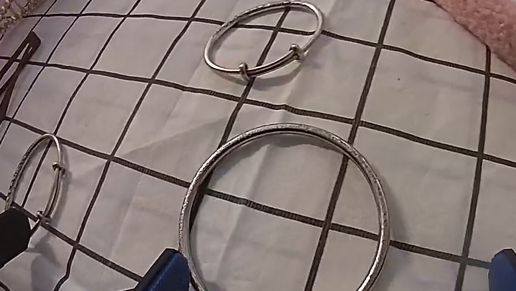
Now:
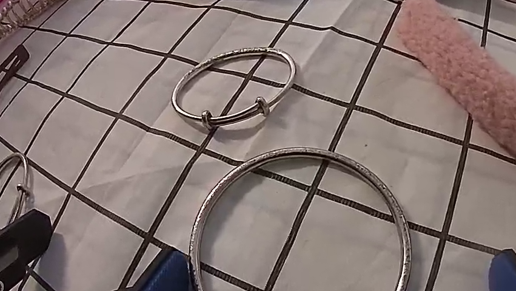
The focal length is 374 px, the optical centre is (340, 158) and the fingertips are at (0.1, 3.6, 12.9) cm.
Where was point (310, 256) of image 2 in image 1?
[364, 183]
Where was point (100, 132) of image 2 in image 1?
[134, 98]
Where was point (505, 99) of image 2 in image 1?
out of view
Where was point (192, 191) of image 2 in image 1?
[241, 139]
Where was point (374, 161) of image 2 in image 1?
[408, 93]
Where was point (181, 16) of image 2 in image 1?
out of view
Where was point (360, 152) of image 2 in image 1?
[395, 86]
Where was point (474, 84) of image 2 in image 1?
[491, 18]
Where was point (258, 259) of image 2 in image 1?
[314, 194]
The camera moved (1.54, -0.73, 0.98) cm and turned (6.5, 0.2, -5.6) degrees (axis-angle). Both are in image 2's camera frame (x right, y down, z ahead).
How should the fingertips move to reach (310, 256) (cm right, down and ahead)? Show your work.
Same point in image 1: (364, 183)
Lens distortion: small
Corrected for the turn = (364, 183) rotated by (-6.5, -0.2, 5.6) degrees = (358, 228)
Shift in x = 358 - 310 = 48 px
Pixels from centre = 358 - 340 = 18 px
Depth = (focal length · move right - pixels from centre · move ahead) / shift = (374 · 1.54 - 18 · 0.98) / 48 = (575.96 - 17.64) / 48 = 558.32 / 48 = 11.6 cm
Right of the camera = (x - centre x) · depth / focal length = (310 - 340) · 11.6 / 374 = -0.9 cm
Down from the camera = (y - centre y) · depth / focal length = (256 - 158) · 11.6 / 374 = 3.0 cm
From the fingertips = (right, down, depth) - fingertips = (-0.9, 3.0, 11.6) - (0.1, 3.6, 12.9) = (-1.0, -0.6, -1.3) cm
Between the fingers? yes
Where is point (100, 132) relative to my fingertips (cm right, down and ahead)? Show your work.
Same point in image 1: (134, 98)
Lens distortion: too large to triangulate
Depth ≈ 14.0 cm
Right of the camera ≈ -10.6 cm
Down from the camera ≈ -1.2 cm
From the fingertips = (right, down, depth) - fingertips = (-10.6, -1.2, 14.0) - (0.1, 3.6, 12.9) = (-10.7, -4.8, 1.1) cm
Between the fingers? no
